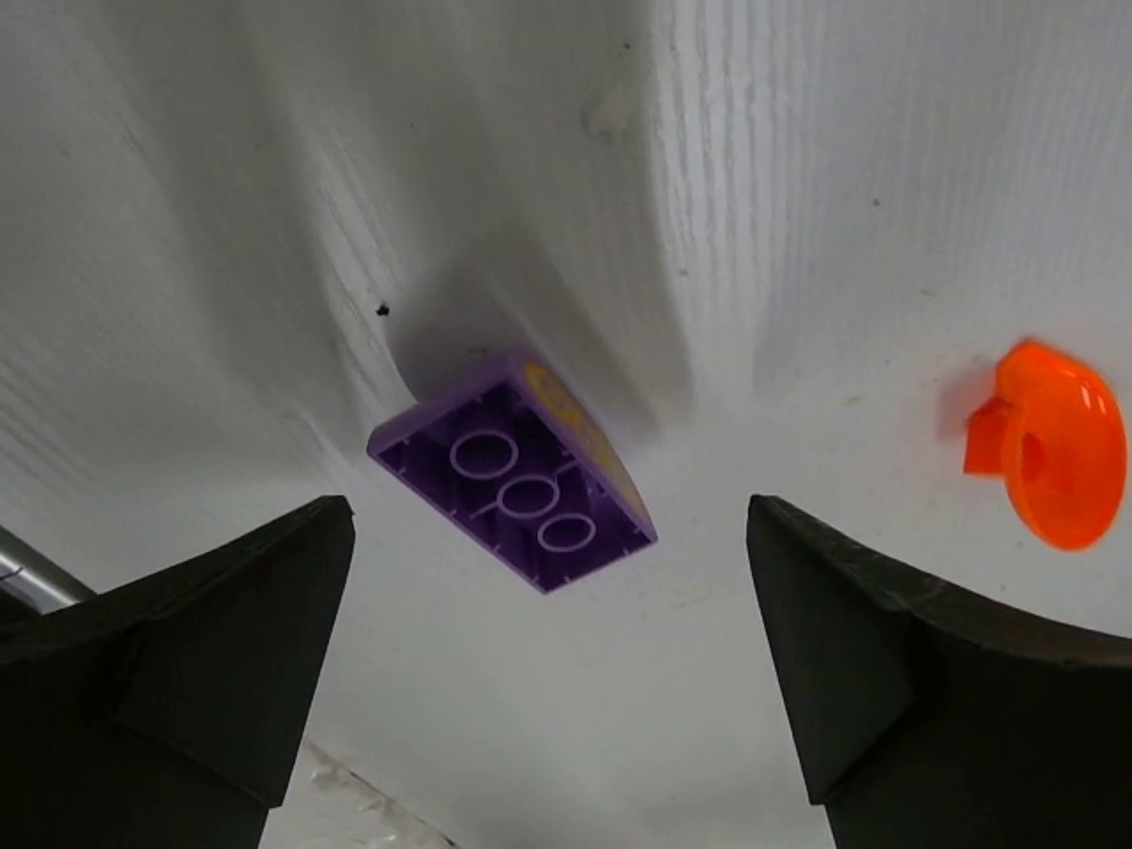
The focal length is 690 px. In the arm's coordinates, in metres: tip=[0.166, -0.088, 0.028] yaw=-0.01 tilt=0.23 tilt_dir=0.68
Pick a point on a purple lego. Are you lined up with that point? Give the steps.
Purple lego: at (504, 451)
Where the gripper would land: (543, 509)
Offset right in the picture ≈ -0.007 m
Offset up in the picture ≈ 0.020 m
Picture right, in the arm's axes = (cos(yaw), sin(yaw)) = (cos(-0.01), sin(-0.01)) = (1.000, -0.010)
Picture up, in the arm's axes = (-sin(yaw), cos(yaw)) = (0.010, 1.000)
Move = offset right × picture right + offset up × picture up = -0.007 × (1.000, -0.010) + 0.020 × (0.010, 1.000) = (-0.007, 0.020) m
Goal = tip + move = (0.166, -0.088) + (-0.007, 0.020) = (0.159, -0.068) m
Distance to move = √((-0.007)² + 0.020²) = 0.021 m
Lined up (within 0.02 m)? 0.021 ≥ 0.02, so no
